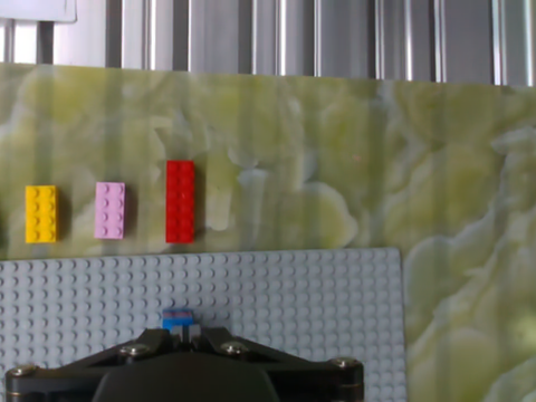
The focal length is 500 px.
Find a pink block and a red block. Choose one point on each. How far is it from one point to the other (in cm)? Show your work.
Pink block: at (108, 190), depth ≈ 28.1 cm
Red block: at (181, 168), depth ≈ 28.4 cm
Gap across the image ≈ 4.2 cm
Depth gap = 28.4 - 28.1 = 0.3 cm
Distance = sqrt(gap across the image^2 + depth gap^2) = sqrt(4.2^2 + 0.3^2) = 4.2 cm
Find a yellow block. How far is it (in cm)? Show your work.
Location: (41, 194)
Edges: (41, 187), (41, 242)
Size in the image = 242 - 187 = 55 px
Real size ≈ 3.1 cm
Depth = focal length * real size / size in the image = 500 * 3.1 / 55 = 28.2 cm
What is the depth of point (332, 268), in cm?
29.5
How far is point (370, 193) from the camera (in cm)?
30.3
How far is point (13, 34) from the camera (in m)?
0.29
